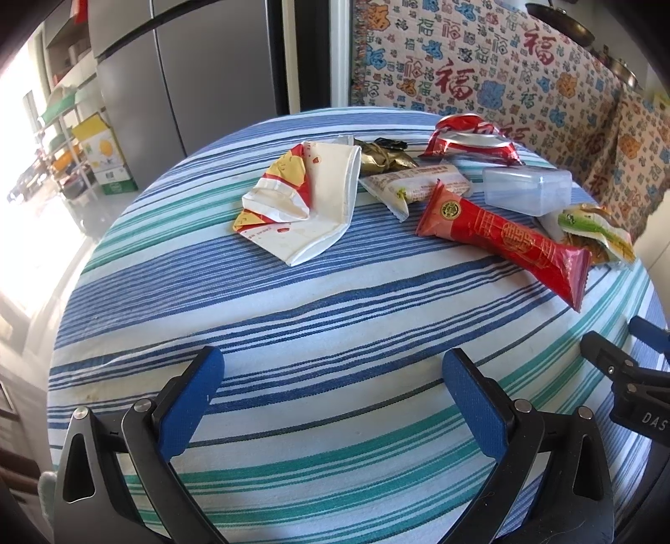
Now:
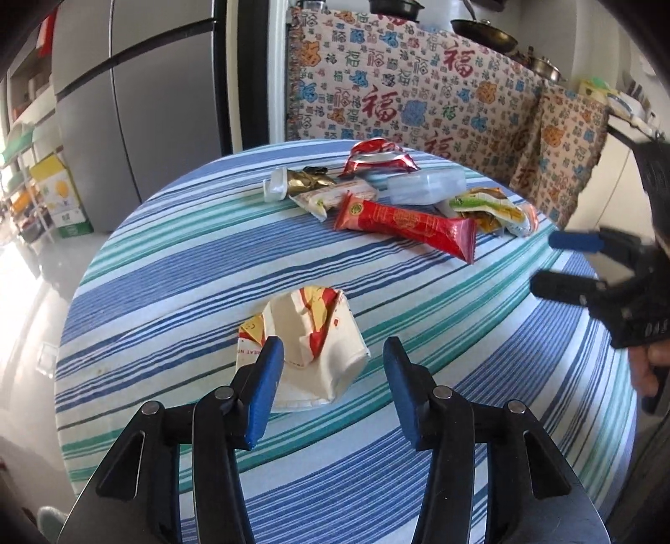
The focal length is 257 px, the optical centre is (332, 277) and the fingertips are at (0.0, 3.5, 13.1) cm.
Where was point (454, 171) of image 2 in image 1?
[563, 176]
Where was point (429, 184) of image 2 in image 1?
[541, 191]
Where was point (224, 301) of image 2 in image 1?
[246, 337]
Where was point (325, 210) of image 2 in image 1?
[407, 204]
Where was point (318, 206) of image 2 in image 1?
[398, 198]
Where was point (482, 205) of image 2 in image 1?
[596, 232]
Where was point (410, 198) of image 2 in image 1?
[510, 201]
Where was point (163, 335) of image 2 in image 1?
[159, 372]
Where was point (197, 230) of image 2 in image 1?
[225, 212]
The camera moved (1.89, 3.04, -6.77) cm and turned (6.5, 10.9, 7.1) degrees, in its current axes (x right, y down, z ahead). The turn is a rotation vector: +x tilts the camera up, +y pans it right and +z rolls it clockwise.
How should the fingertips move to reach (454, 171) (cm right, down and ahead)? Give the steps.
In image 1: (563, 176)
Lens distortion: too large to triangulate
Depth ≈ 25.3 cm
Right of the camera ≈ 14.0 cm
Down from the camera ≈ -12.1 cm
From the fingertips = (right, down, depth) − fingertips = (14.0, -12.1, 25.3) − (0.0, 3.5, 13.1) = (14.0, -15.6, 12.2) cm
Between the fingers? no
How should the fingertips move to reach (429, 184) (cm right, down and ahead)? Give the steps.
In image 1: (541, 191)
Lens distortion: too large to triangulate
Depth ≈ 23.9 cm
Right of the camera ≈ 9.8 cm
Down from the camera ≈ -9.5 cm
From the fingertips = (right, down, depth) − fingertips = (9.8, -9.5, 23.9) − (0.0, 3.5, 13.1) = (9.8, -13.0, 10.8) cm
Between the fingers? no
